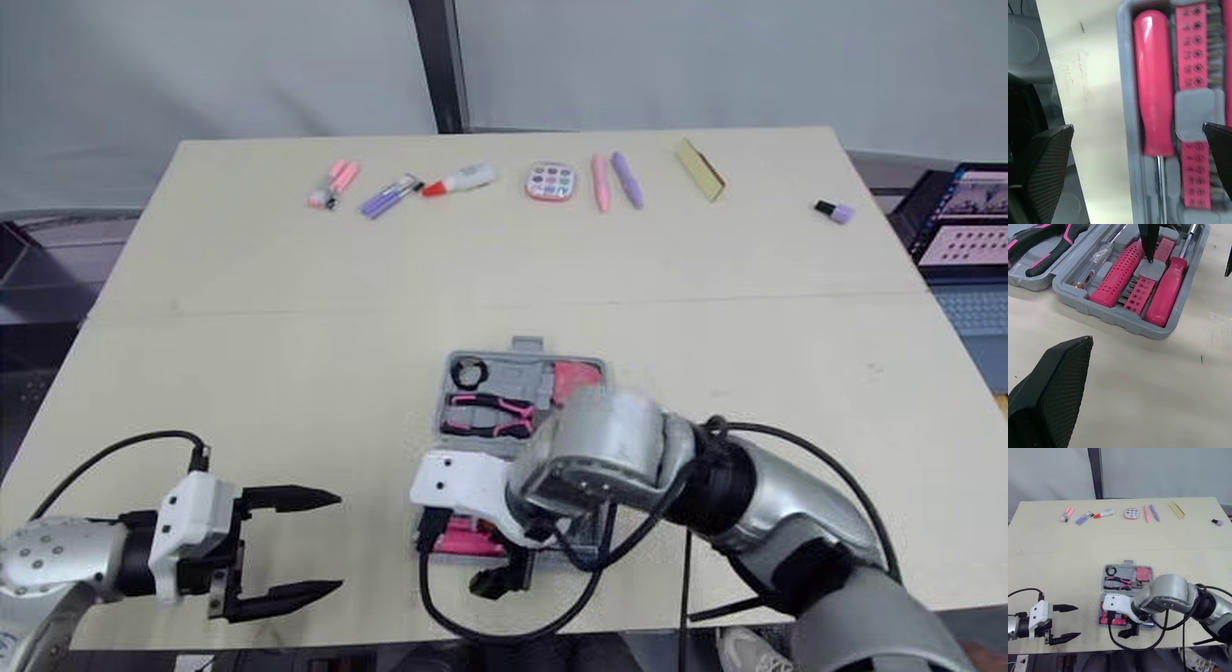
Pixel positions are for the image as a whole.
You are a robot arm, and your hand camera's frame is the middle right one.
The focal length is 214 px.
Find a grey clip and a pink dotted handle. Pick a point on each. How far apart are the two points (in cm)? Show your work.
Grey clip: at (1151, 270), depth ≈ 21.0 cm
Pink dotted handle: at (1116, 275), depth ≈ 20.1 cm
Offset in the image plane ≈ 3.4 cm
Depth offset = 21.0 − 20.1 = 0.9 cm
Total distance = √(offset in the image plane² + depth offset²) = √(3.4² + 0.9²) = 3.5 cm
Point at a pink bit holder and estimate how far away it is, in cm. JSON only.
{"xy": [1138, 291], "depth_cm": 19.5}
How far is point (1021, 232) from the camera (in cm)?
21.6
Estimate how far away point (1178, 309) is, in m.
0.189
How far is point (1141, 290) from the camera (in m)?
0.196
